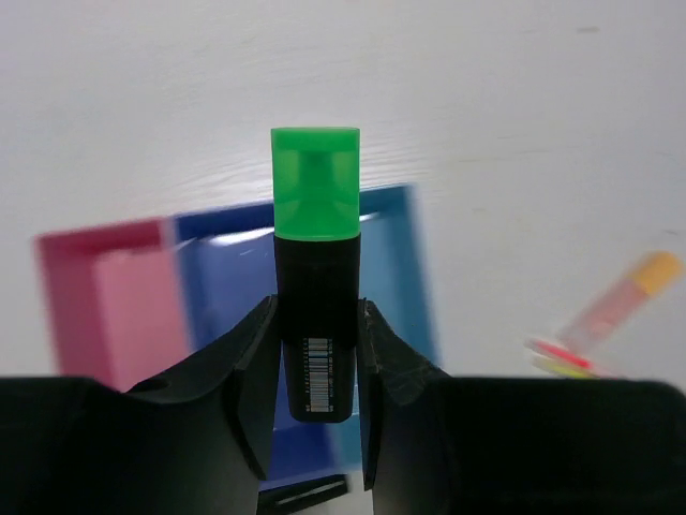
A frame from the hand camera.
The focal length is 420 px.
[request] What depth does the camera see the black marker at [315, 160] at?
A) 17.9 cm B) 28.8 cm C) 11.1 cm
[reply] C) 11.1 cm
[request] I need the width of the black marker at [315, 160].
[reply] 2.4 cm
